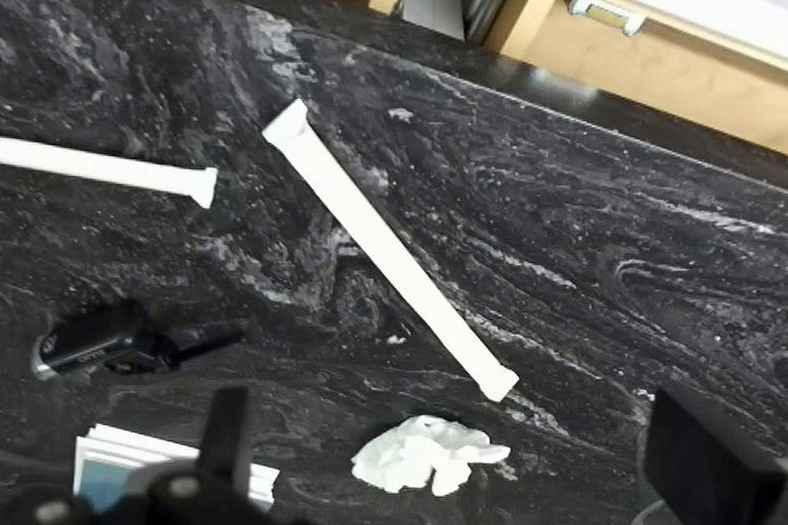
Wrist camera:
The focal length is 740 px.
Planning a pinch grasp on the white tissue-like sheet near column 429, row 444: how wide is it?
a) 4.5 cm
b) 1.2 cm
c) 2.4 cm
a
Roughly how long would you say the white tissue-like sheet near column 429, row 444 is?
a) 15.3 cm
b) 22.8 cm
c) 10.3 cm
c
distance from camera to the white tissue-like sheet near column 429, row 444?
a) 27.2 cm
b) 51.2 cm
c) 96.5 cm
b
